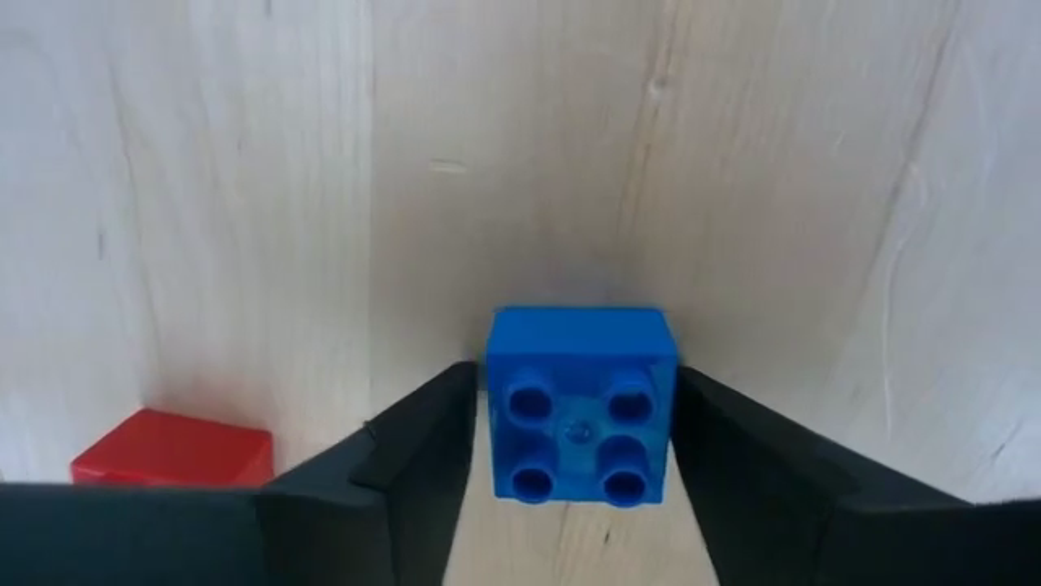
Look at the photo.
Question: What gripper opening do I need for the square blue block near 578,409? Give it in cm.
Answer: I'd put it at 3.0 cm.

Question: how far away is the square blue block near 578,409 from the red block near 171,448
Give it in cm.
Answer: Estimated: 8.8 cm.

